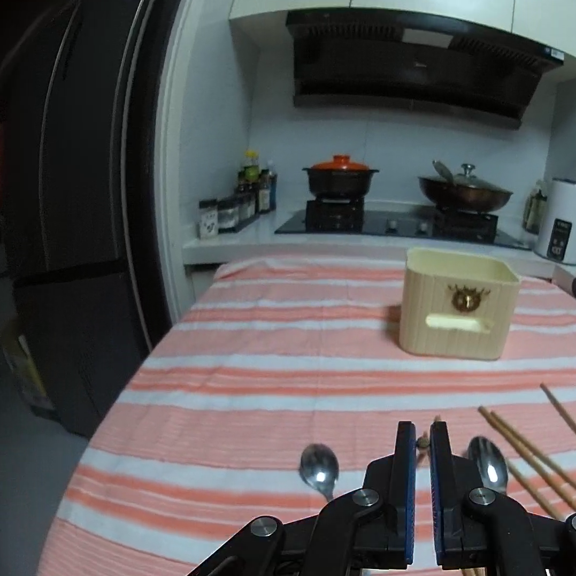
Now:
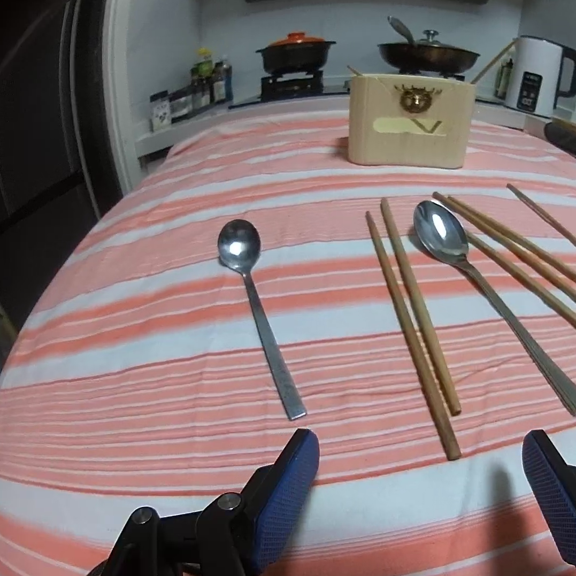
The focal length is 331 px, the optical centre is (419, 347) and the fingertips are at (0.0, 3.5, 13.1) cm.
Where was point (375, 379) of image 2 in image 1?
out of view
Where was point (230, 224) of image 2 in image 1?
[312, 450]
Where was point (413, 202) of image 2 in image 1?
[463, 421]
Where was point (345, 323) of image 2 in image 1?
[418, 558]
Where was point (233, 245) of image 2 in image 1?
[319, 474]
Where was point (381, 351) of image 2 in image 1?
out of view
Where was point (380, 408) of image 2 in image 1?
out of view
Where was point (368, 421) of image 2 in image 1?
out of view
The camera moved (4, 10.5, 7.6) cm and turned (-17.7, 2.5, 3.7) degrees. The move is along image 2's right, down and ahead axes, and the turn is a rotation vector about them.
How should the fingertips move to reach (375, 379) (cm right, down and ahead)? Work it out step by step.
Same point in image 1: out of view, so can't triangulate
Depth ≈ 16.4 cm
Right of the camera = (x - centre x) * depth / focal length = (375 - 419) * 16.4 / 331 = -2.2 cm
Down from the camera = (y - centre y) * depth / focal length = (379 - 347) * 16.4 / 331 = 1.6 cm
From the fingertips = (right, down, depth) - fingertips = (-2.2, 1.6, 16.4) - (0.0, 3.5, 13.1) = (-2.2, -1.9, 3.3) cm
Between the fingers? no
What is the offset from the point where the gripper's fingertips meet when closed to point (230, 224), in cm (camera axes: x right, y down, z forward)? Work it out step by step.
Same point in image 1: (312, 450)
Lens distortion: too large to triangulate
Depth ≈ 21.2 cm
Right of the camera ≈ -14.6 cm
Down from the camera ≈ -9.5 cm
From the fingertips = (right, down, depth) - fingertips = (-14.6, -9.5, 21.2) - (0.0, 3.5, 13.1) = (-14.6, -13.0, 8.1) cm
Between the fingers? no
